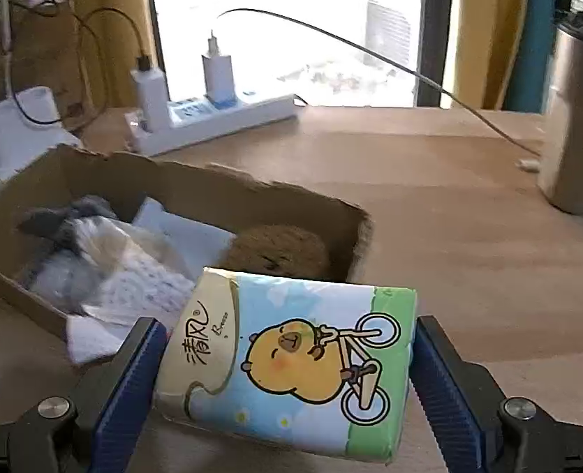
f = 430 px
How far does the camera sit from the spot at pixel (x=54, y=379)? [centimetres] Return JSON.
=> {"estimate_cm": 22.9}
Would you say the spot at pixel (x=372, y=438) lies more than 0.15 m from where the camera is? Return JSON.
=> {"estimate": false}
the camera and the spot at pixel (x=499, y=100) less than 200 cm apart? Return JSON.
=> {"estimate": true}
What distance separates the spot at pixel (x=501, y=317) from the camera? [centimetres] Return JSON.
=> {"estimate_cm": 25.2}
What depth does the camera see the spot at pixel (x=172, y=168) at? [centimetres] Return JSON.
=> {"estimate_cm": 28.0}
